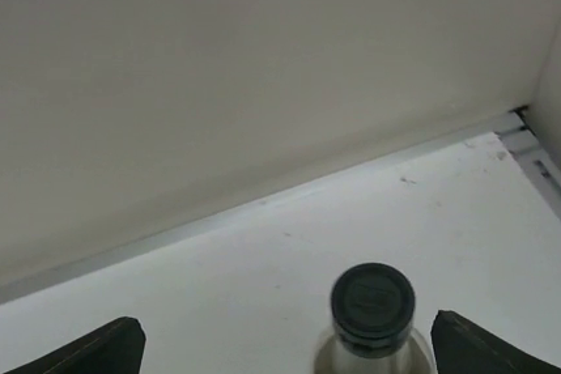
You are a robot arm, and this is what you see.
the round black cap horizontal offset from tool tip ... 0.03 m to the right
